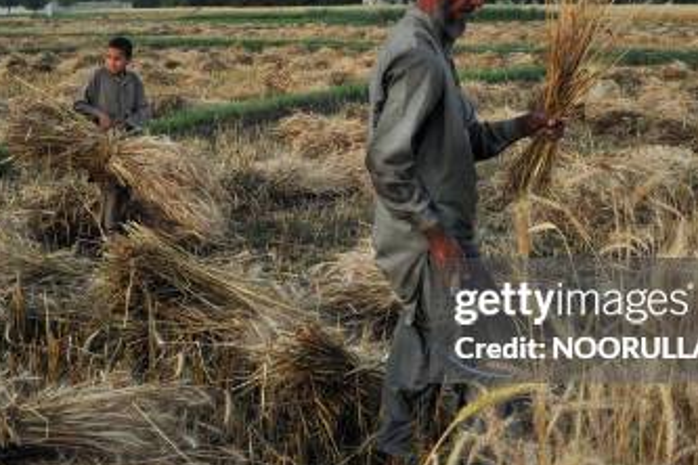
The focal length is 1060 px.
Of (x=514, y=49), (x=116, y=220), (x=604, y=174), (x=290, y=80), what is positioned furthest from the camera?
(x=514, y=49)

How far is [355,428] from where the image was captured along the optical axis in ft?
11.6

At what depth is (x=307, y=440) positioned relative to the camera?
11.2 feet

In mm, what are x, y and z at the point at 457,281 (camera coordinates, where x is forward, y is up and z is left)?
(2790, -127, -283)

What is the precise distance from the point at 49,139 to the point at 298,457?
311 cm

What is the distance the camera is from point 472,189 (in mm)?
2891

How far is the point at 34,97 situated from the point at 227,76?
12.3 metres

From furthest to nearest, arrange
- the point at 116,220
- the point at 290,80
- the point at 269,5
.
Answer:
the point at 269,5, the point at 290,80, the point at 116,220

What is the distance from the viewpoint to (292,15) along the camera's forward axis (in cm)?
5208

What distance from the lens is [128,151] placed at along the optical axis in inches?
225

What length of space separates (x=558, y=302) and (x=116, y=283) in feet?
6.02

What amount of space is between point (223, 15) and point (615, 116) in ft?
150

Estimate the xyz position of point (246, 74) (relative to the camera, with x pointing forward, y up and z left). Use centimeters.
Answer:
(1863, 280, 181)

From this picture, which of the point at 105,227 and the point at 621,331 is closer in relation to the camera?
the point at 621,331

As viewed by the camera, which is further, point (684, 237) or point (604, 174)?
point (604, 174)

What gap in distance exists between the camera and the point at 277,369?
3463 millimetres

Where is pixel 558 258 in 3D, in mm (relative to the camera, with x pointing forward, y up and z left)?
(5091, -122, -993)

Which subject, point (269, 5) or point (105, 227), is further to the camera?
point (269, 5)

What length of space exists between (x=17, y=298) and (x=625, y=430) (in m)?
2.55

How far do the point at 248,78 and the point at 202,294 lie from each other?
14061 mm

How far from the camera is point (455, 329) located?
2913mm

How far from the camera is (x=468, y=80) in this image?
16.0m

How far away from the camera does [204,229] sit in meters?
5.81
